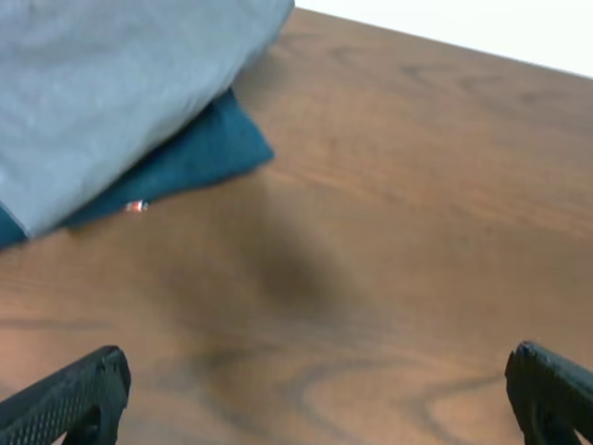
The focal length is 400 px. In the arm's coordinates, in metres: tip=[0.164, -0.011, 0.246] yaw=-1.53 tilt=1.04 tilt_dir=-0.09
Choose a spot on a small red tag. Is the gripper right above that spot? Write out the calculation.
Small red tag: pixel (136, 207)
Where the gripper would land: (244, 441)
Offset right in the image ≈ -0.124 m
Offset up in the image ≈ 0.194 m
Image right, in the arm's axes = (cos(yaw), sin(yaw)) = (cos(-1.53), sin(-1.53)) = (0.041, -0.999)
Image up, in the arm's axes = (-sin(yaw), cos(yaw)) = (0.999, 0.041)
Move = offset right × image right + offset up × image up = -0.124 × (0.041, -0.999) + 0.194 × (0.999, 0.041) = (0.189, 0.132) m
Goal = tip + move = (0.164, -0.011) + (0.189, 0.132) = (0.353, 0.121) m
Distance to move = √(0.189² + 0.132²) = 0.231 m
Lined up (within 0.02 m)? 0.231 ≥ 0.02, so no
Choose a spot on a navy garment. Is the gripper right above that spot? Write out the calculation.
Navy garment: pixel (180, 155)
Where the gripper would land: (244, 441)
Offset right in the image ≈ -0.087 m
Offset up in the image ≈ 0.228 m
Image right, in the arm's axes = (cos(yaw), sin(yaw)) = (cos(-1.53), sin(-1.53)) = (0.041, -0.999)
Image up, in the arm's axes = (-sin(yaw), cos(yaw)) = (0.999, 0.041)
Move = offset right × image right + offset up × image up = -0.087 × (0.041, -0.999) + 0.228 × (0.999, 0.041) = (0.224, 0.096) m
Goal = tip + move = (0.164, -0.011) + (0.224, 0.096) = (0.388, 0.085) m
Distance to move = √(0.224² + 0.096²) = 0.244 m
Lined up (within 0.02 m)? 0.244 ≥ 0.02, so no
